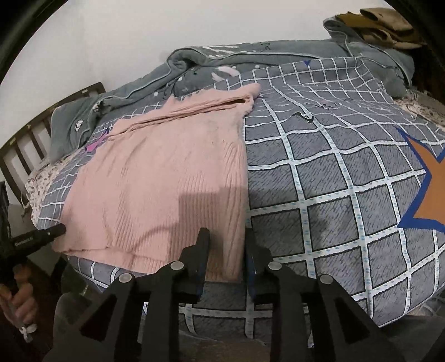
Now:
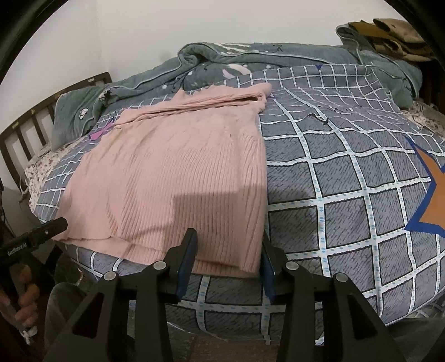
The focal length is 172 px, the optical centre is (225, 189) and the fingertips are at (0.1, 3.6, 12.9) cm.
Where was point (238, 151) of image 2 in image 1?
[219, 158]
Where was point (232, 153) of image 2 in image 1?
[213, 161]
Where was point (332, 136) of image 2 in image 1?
[317, 135]
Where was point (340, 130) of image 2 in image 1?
[326, 127]
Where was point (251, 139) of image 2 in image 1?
[231, 146]
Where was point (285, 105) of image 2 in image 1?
[272, 105]
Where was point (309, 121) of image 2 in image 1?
[294, 121]
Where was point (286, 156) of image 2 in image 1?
[268, 160]
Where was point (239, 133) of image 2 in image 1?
[220, 140]
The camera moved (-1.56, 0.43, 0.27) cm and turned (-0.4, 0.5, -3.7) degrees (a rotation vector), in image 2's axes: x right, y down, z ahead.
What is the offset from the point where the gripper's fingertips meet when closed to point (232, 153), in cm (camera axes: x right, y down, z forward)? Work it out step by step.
Match in image 1: (213, 161)
Lens distortion: small
Corrected for the turn = (213, 161) rotated by (0.4, -0.5, 3.7) degrees = (213, 159)
Parallax in x = 213 - 232 = -19 px
Pixels from centre = 213 - 225 = -12 px
Depth = (focal length * move right - pixels from centre * move ahead) / parallax = (172 * (-1.56) - (-12) * 0.27) / (-19) = (-268.32 - (-3.24)) / (-19) = -265.08 / (-19) = 14.0 cm
Right of the camera = (x - centre x) * depth / focal length = (232 - 225) * 14.0 / 172 = 0.6 cm
Down from the camera = (y - centre y) * depth / focal length = (153 - 189) * 14.0 / 172 = -2.9 cm
From the fingertips = (right, down, depth) - fingertips = (0.6, -2.9, 14.0) - (0.1, 3.6, 12.9) = (0.5, -6.5, 1.1) cm
Between the fingers? no
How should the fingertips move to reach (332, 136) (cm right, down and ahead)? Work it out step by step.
Match in image 1: (317, 135)
Lens distortion: too large to triangulate
Depth by eye: about 14.2 cm
Right of the camera: about 10.7 cm
Down from the camera: about -5.3 cm
From the fingertips = (right, down, depth) - fingertips = (10.7, -5.3, 14.2) - (0.1, 3.6, 12.9) = (10.6, -8.9, 1.3) cm
Between the fingers? no
